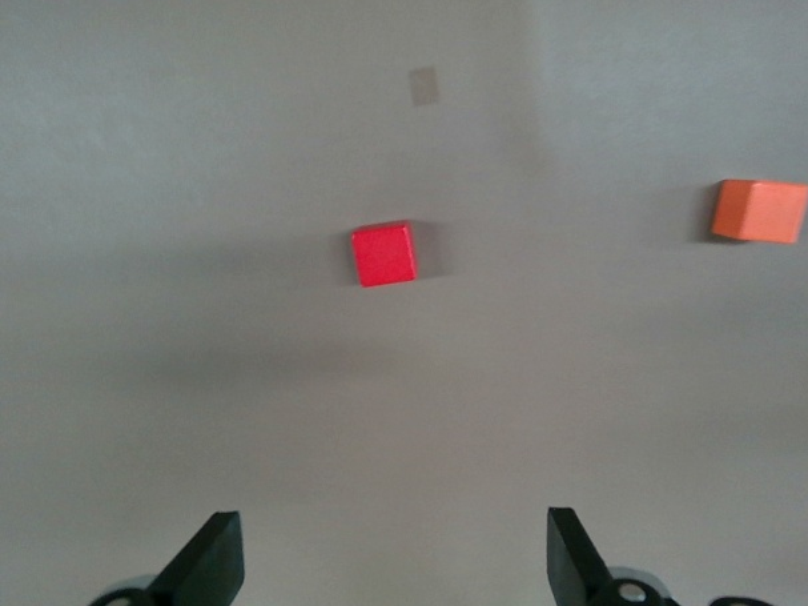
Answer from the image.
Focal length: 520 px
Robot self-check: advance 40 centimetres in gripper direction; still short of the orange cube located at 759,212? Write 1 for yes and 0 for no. 0
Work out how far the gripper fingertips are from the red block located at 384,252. About 31.0 centimetres from the red block located at 384,252.
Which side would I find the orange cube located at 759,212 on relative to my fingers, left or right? From what I can see, right.
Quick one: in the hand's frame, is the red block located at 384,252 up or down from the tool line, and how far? For the arm to point straight at the red block located at 384,252, its up/down shift in the tool frame is 9.9 centimetres up.
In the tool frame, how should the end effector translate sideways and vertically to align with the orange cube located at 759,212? In the gripper's frame, pointing the fingers straight at the orange cube located at 759,212 calls for a shift of 28.9 centimetres to the right and 13.3 centimetres up.
